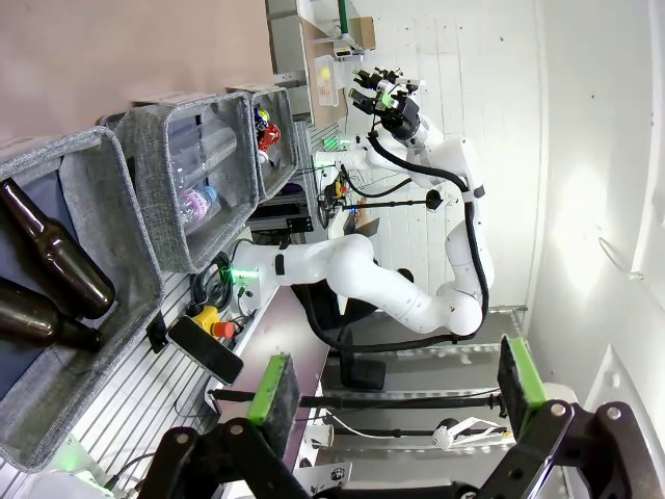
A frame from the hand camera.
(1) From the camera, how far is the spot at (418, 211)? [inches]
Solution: 144.0 inches
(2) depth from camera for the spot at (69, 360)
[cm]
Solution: 33.6 centimeters
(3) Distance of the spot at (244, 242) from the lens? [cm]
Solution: 107.4 centimeters
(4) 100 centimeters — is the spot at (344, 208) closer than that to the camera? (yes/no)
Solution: no
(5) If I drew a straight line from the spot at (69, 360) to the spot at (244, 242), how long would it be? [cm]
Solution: 75.5 centimeters
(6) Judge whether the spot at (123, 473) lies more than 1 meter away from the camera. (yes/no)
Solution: no
